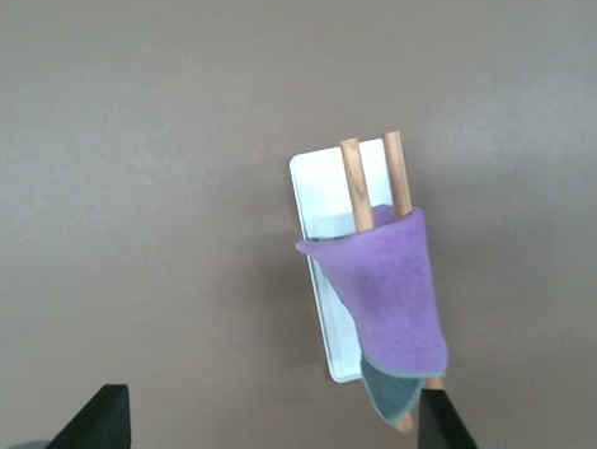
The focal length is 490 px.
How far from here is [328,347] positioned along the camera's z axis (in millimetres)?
515

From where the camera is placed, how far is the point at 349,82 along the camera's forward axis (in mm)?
500

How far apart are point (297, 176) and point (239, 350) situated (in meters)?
0.19

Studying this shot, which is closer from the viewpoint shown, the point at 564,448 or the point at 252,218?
the point at 252,218

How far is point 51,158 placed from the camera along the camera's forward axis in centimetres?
47.5

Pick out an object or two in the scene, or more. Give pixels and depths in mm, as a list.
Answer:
- towel (391,295): 385 mm

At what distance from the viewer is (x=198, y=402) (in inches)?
20.07

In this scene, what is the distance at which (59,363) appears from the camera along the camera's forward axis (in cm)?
49.1

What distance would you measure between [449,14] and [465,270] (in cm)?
26.8

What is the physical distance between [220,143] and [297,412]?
0.29m

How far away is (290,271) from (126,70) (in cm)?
25.4

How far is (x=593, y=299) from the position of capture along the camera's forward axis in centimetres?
54.8

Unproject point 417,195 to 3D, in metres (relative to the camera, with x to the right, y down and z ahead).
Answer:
(0.125, -0.031, 0.517)

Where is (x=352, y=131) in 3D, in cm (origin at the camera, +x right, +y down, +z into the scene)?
(5.5, -9.5, 50.4)

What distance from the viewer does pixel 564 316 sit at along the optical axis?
546mm

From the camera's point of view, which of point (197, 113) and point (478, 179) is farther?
point (478, 179)

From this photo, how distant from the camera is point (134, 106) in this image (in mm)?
480
